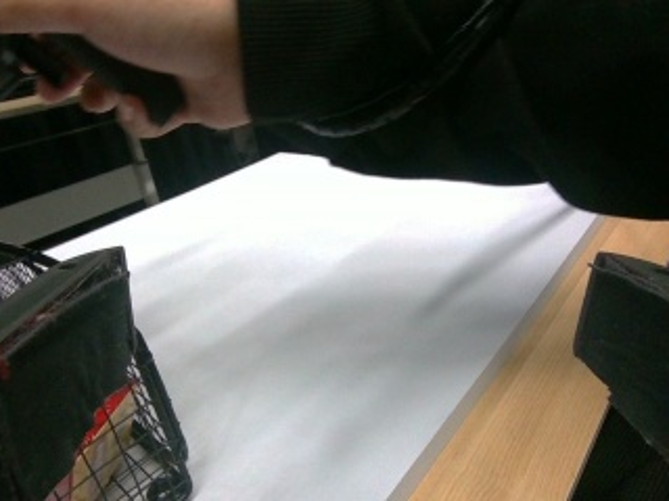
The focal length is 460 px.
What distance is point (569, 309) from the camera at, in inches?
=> Maybe 13.7 in.
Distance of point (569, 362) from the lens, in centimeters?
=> Approximately 30.3 cm.
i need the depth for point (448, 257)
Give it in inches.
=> 15.9 in or so.
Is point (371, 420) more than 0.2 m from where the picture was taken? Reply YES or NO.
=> YES
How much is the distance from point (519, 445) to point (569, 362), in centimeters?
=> approx 8.0 cm
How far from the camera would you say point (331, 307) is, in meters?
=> The depth is 0.357 m.
